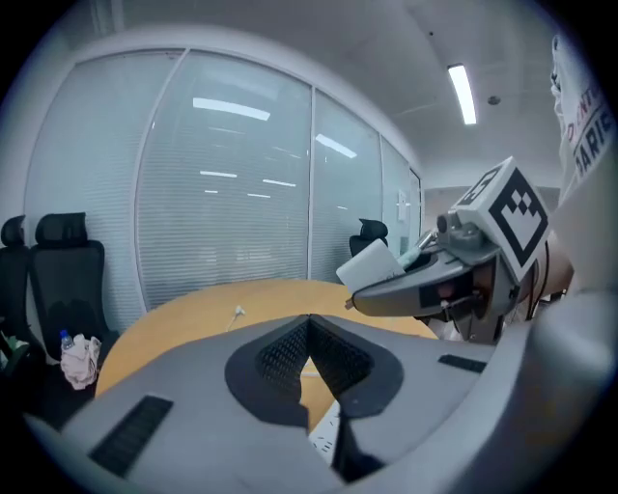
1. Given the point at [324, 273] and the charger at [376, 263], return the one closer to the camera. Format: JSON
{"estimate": "charger at [376, 263]"}
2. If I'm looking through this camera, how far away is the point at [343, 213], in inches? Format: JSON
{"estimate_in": 48.8}
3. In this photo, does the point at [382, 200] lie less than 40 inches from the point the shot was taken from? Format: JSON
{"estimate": false}
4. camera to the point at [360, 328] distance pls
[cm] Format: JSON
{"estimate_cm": 7.8}
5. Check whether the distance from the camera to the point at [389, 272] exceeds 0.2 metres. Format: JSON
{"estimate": false}
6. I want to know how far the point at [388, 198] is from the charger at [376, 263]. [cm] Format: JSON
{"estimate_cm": 197.1}
